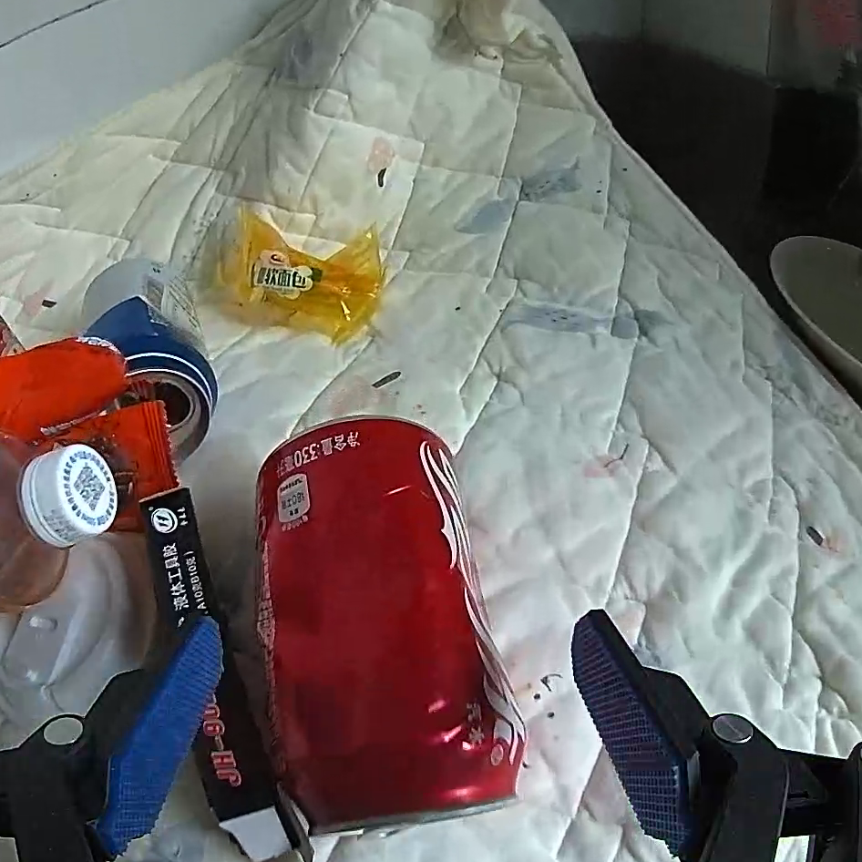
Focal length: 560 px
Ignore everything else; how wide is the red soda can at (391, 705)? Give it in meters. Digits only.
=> 0.055
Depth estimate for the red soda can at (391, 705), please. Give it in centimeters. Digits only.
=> 10.8
